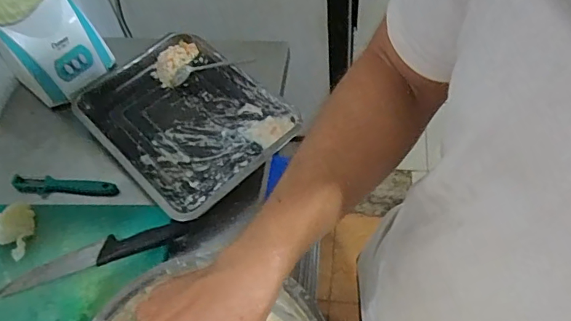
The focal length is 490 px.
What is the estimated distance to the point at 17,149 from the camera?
790 mm

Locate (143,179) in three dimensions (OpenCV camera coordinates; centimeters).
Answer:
(-21.7, 2.9, 74.4)

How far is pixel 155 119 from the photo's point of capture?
2.682 ft

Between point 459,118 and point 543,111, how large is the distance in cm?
6.2

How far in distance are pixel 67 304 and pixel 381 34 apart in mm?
534

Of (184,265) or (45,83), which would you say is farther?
(45,83)

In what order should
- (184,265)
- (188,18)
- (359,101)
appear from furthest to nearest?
(188,18) > (184,265) > (359,101)

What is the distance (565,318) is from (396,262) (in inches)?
6.93

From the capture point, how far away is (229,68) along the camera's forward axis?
0.827 m

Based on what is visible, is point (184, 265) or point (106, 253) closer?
point (184, 265)

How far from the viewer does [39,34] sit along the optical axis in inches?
29.89

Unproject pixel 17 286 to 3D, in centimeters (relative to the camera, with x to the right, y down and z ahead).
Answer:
(-36.3, 17.1, 66.1)

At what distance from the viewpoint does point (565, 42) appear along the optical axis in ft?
0.627

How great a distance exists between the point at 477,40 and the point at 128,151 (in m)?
0.641

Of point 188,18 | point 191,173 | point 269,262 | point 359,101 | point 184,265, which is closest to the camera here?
point 269,262

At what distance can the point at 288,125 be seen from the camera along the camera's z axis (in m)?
0.761

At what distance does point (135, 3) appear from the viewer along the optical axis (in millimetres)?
1207

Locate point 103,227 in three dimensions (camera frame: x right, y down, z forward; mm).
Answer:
(-260, 96, 698)

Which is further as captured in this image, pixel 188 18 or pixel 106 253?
pixel 188 18

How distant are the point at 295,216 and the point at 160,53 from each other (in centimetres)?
61.3

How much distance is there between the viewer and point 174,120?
81.6 cm

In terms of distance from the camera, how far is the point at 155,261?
2.244ft

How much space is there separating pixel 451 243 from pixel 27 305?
582 millimetres
